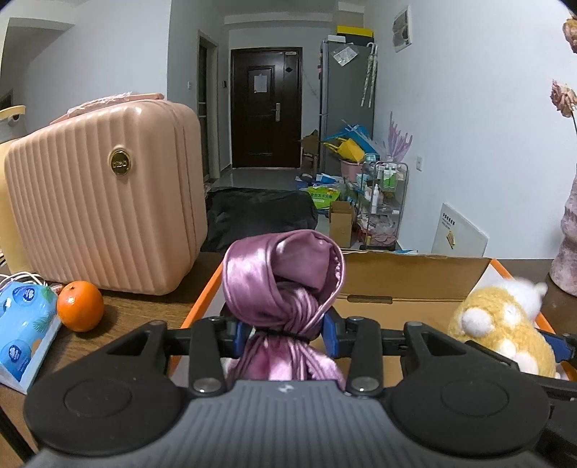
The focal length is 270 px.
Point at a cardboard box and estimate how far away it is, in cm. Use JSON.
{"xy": [341, 213], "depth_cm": 195.8}
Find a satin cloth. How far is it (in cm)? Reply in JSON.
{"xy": [277, 262], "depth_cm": 12.4}
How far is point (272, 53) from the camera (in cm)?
363.6
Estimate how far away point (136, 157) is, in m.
0.223
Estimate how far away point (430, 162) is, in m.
1.393
